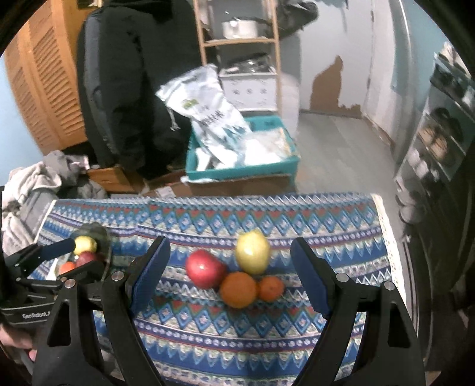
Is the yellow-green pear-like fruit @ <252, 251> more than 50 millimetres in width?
Yes.
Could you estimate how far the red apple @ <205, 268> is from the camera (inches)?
11.2 inches.
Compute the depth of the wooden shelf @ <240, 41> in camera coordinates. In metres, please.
0.517 metres.
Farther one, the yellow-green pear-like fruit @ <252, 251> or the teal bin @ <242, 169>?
The teal bin.
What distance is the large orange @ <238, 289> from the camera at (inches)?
10.4 inches.
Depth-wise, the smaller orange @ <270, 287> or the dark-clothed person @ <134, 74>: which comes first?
The smaller orange.
